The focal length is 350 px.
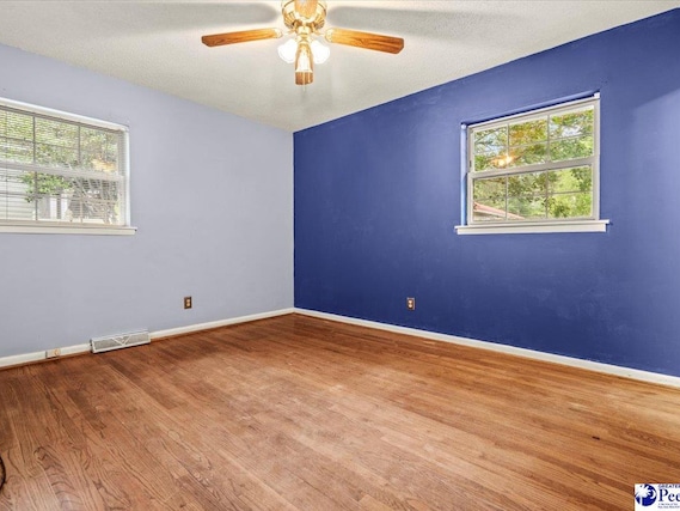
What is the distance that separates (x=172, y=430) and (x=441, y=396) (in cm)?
153

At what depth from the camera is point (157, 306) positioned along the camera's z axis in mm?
3473

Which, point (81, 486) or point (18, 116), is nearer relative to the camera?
point (81, 486)

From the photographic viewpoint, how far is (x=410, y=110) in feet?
11.9

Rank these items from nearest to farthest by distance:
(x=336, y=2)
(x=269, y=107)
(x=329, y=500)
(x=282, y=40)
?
(x=329, y=500) < (x=336, y=2) < (x=282, y=40) < (x=269, y=107)

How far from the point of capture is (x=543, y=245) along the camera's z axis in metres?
2.87

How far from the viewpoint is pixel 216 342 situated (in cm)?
334

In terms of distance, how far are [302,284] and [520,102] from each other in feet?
10.4

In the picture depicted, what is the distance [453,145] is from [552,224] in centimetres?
115

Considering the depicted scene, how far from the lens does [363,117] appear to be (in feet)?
13.2

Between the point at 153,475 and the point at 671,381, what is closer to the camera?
the point at 153,475

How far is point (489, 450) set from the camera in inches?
62.6

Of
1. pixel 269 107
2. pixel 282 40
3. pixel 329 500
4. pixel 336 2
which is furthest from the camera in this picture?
pixel 269 107

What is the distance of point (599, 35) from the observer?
2.59 metres

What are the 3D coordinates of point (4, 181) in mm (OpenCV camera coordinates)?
(-2607, -575, 2639)

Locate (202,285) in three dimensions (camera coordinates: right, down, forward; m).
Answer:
(-1.53, 0.33, 3.84)

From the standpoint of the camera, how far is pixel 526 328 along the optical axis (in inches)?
116

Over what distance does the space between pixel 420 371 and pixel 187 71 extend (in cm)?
319

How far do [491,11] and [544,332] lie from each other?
2.39 m

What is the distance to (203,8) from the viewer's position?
7.38ft

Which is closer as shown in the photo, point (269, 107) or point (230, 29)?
point (230, 29)

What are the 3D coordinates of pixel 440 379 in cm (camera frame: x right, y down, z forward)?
(70, 86, 244)

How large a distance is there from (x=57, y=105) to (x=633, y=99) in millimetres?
4417
